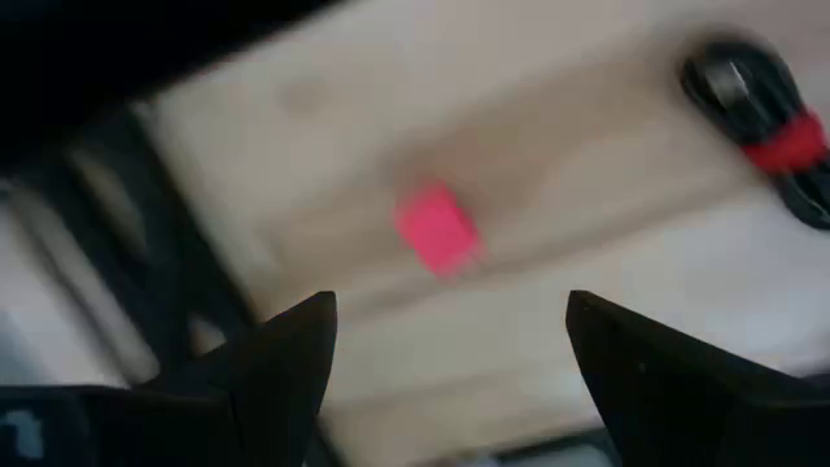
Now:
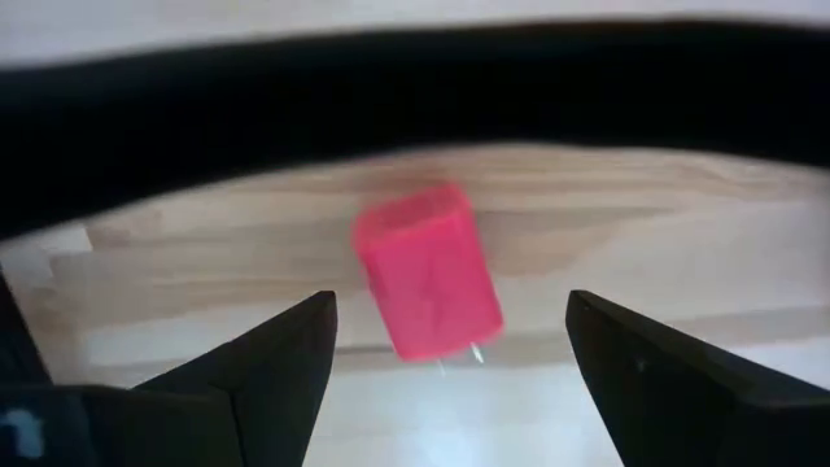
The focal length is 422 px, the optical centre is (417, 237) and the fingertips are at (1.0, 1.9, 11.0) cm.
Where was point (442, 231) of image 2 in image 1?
[439, 212]
